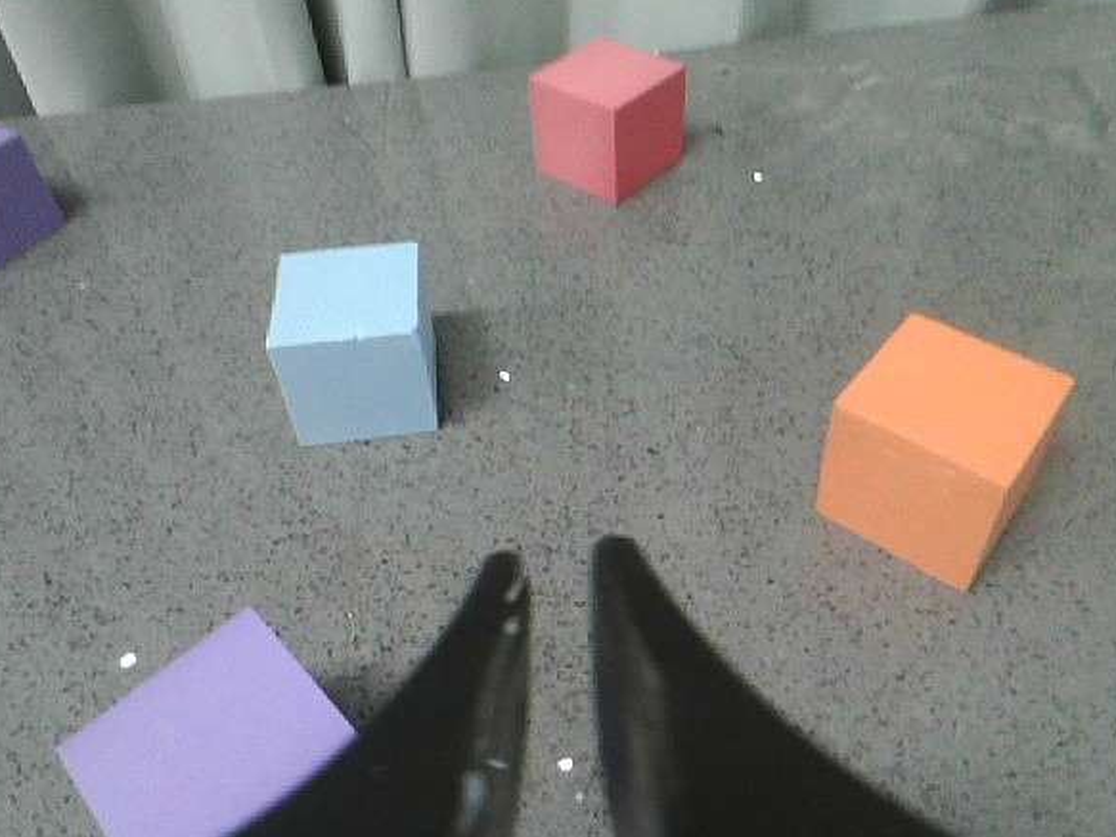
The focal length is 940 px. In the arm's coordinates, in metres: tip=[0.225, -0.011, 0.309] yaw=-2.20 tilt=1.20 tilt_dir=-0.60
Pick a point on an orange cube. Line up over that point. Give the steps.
Orange cube: at (942, 424)
Going straight down, the gripper lands at: (575, 617)
Error right in the image ≈ 0.115 m
Error up in the image ≈ 0.153 m
Image right, in the arm's axes = (cos(yaw), sin(yaw)) = (cos(-2.20), sin(-2.20)) = (-0.589, -0.808)
Image up, in the arm's axes = (-sin(yaw), cos(yaw)) = (0.808, -0.589)
Move = error right × image right + error up × image up = 0.115 × (-0.589, -0.808) + 0.153 × (0.808, -0.589) = (0.056, -0.183) m
Goal = tip + move = (0.225, -0.011) + (0.056, -0.183) = (0.281, -0.194) m
Length of the move = √(0.056² + (-0.183)²) = 0.191 m
Already lined up (within 0.02 m)? 0.191 ≥ 0.02, so no
